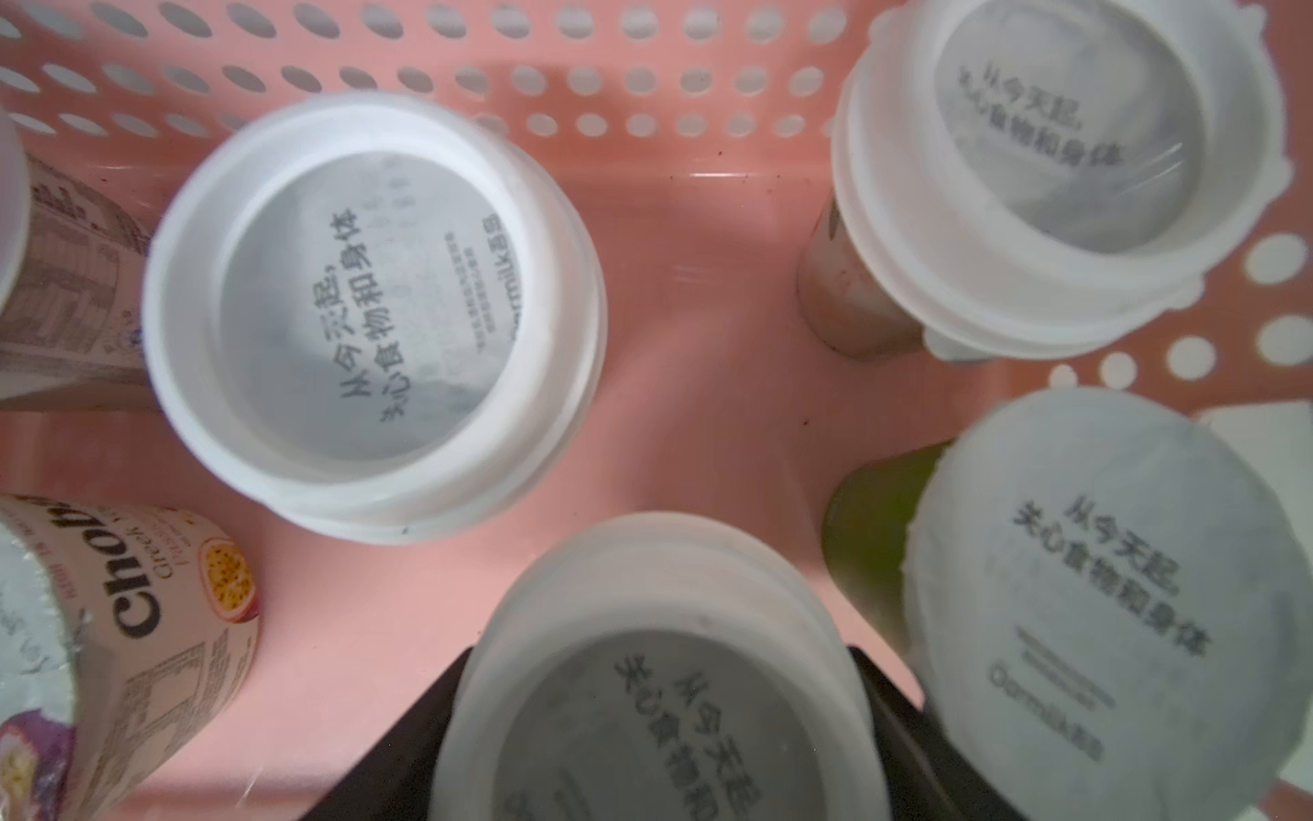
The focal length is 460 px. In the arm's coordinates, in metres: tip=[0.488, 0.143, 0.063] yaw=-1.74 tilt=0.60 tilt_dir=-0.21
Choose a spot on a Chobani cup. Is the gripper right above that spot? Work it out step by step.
Chobani cup: at (130, 611)
Where the gripper would land: (654, 606)
Gap right in the image ≈ -0.111 m
Gap up in the image ≈ 0.009 m
Image right, in the arm's axes = (cos(yaw), sin(yaw)) = (cos(-1.74), sin(-1.74)) = (-0.168, -0.986)
Image up, in the arm's axes = (-sin(yaw), cos(yaw)) = (0.986, -0.168)
Move = gap right · image right + gap up · image up = -0.111 · (-0.168, -0.986) + 0.009 · (0.986, -0.168) = (0.028, 0.108) m
New position = tip + move = (0.488, 0.143) + (0.028, 0.108) = (0.516, 0.251) m
Distance to move = √(0.028² + 0.108²) = 0.112 m
Lined up (within 0.02 m)? 0.112 ≥ 0.02, so no
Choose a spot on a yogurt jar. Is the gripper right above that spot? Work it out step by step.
Yogurt jar: at (376, 303)
Where the gripper would land: (654, 606)
Gap right in the image ≈ -0.052 m
Gap up in the image ≈ 0.064 m
Image right, in the arm's axes = (cos(yaw), sin(yaw)) = (cos(-1.74), sin(-1.74)) = (-0.168, -0.986)
Image up, in the arm's axes = (-sin(yaw), cos(yaw)) = (0.986, -0.168)
Move = gap right · image right + gap up · image up = -0.052 · (-0.168, -0.986) + 0.064 · (0.986, -0.168) = (0.072, 0.041) m
New position = tip + move = (0.488, 0.143) + (0.072, 0.041) = (0.560, 0.184) m
Distance to move = √(0.072² + 0.041²) = 0.083 m
Lined up (within 0.02 m)? 0.083 ≥ 0.02, so no
